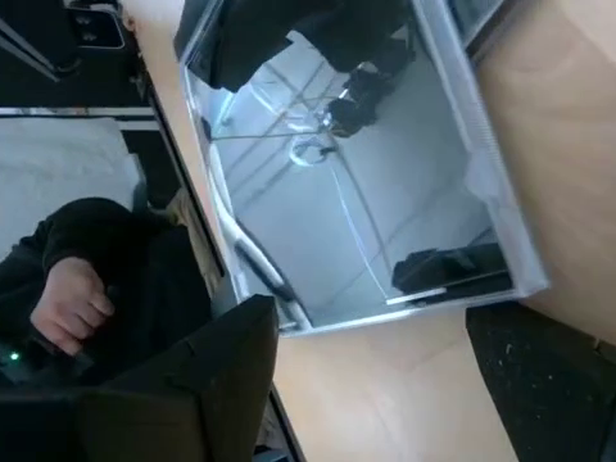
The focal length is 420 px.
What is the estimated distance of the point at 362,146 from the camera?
0.348 ft

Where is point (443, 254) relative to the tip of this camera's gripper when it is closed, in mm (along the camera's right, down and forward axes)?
(13, -14, -16)

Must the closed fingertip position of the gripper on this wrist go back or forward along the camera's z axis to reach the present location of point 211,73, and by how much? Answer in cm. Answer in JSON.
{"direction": "forward", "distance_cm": 4.8}

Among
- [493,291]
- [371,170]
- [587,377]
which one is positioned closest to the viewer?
[587,377]

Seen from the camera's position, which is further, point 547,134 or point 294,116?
point 294,116

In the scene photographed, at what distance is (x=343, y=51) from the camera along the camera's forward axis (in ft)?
0.344

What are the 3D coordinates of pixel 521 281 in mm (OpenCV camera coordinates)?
(41, 10, 77)

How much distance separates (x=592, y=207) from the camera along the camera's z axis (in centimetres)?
6.5

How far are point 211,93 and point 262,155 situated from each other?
38 mm

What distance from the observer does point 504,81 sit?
0.238ft

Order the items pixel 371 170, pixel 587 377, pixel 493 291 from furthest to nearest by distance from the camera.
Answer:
pixel 371 170 → pixel 493 291 → pixel 587 377

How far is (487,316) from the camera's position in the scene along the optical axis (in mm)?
92

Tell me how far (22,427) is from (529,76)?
0.083m

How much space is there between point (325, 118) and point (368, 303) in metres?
0.052

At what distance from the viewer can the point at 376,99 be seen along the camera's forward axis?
100 millimetres

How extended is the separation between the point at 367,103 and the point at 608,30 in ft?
0.168

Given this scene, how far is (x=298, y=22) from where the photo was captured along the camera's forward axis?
0.118 m

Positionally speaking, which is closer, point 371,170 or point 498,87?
point 498,87

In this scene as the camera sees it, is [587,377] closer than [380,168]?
Yes

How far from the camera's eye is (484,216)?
0.268 ft

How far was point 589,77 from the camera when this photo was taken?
62 mm

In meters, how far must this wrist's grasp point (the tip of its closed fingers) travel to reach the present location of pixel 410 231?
0.022

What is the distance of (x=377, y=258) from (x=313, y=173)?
3.3 centimetres

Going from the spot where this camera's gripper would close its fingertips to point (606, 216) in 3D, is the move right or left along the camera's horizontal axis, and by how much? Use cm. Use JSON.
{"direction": "right", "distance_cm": 3.1}

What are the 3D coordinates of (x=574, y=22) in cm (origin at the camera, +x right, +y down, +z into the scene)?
(4.4, -3.4, 6.5)

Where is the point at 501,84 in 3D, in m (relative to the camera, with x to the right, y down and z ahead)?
(0.035, -0.027, 0.073)

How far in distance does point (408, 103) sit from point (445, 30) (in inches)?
0.66
